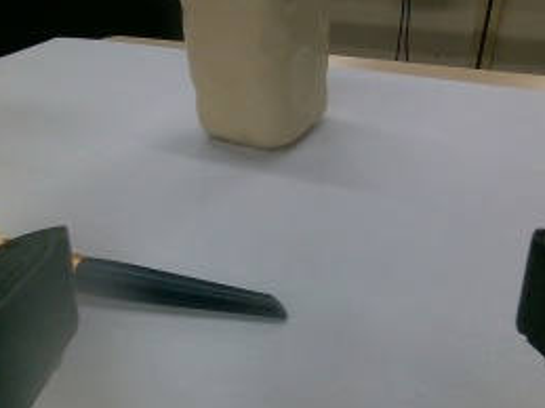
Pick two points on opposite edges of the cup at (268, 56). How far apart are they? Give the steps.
True size ≈ 9.6 cm
Opposite edges: (188, 56), (327, 56)
Size in pixels = 327 - 188 = 139 px
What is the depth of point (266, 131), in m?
0.312
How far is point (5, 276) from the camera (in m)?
0.070
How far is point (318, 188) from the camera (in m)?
0.280
